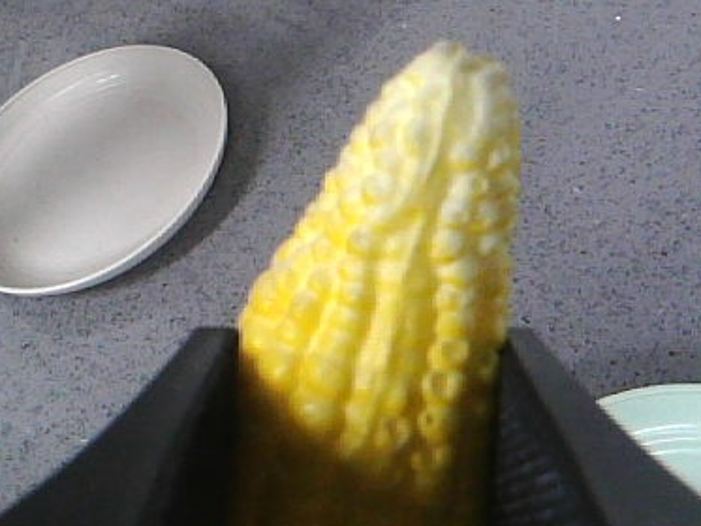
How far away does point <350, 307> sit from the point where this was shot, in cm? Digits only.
10.3

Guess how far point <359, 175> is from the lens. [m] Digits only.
0.107

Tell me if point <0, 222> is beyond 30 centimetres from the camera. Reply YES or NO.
YES.

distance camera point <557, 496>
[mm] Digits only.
86

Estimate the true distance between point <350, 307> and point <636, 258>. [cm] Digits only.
37.9

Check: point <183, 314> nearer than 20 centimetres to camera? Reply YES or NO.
NO.

